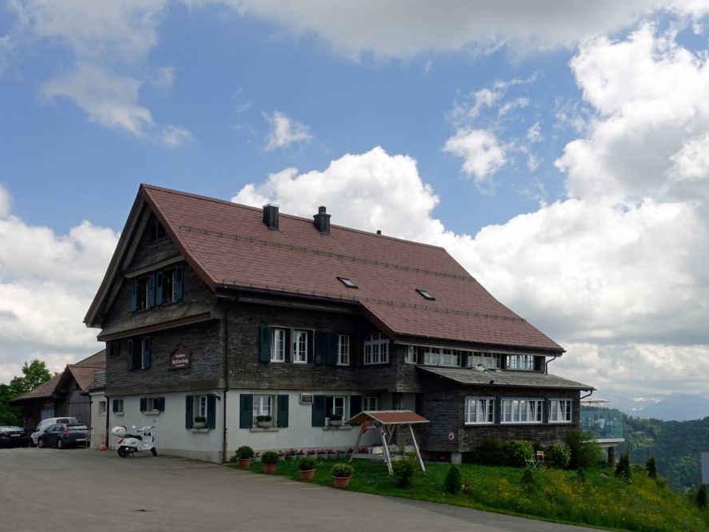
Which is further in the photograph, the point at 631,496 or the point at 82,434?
the point at 82,434

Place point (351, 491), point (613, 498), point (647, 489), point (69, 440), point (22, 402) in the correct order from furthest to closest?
point (22, 402) > point (69, 440) > point (647, 489) > point (613, 498) > point (351, 491)

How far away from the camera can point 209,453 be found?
32001 millimetres

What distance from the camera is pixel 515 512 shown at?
23.1 meters

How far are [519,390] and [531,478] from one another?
10.9 meters

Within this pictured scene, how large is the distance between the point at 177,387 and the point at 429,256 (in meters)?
18.7

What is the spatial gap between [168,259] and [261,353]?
6443 mm

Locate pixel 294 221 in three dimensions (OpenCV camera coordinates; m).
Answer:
(-3.02, -2.23, 41.66)

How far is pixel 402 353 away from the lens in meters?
35.5

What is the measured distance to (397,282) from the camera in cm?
4162

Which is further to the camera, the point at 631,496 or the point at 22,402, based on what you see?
the point at 22,402

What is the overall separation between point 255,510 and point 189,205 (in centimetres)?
2056

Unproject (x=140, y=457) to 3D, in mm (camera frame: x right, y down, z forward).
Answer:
(-8832, 7891, 34119)

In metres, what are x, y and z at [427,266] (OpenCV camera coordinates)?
(4.08, 0.03, 46.41)

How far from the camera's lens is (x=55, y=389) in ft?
181

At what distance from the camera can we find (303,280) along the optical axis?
35.4 m

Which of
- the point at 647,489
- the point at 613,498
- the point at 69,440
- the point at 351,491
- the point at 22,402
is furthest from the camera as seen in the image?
the point at 22,402

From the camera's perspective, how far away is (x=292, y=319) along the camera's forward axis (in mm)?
34318

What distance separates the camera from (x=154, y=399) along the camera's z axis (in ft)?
121

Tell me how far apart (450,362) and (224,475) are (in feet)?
45.2

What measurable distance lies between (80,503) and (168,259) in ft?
57.3

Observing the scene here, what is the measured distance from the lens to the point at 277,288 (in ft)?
109

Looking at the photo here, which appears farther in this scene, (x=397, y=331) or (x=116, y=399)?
(x=116, y=399)
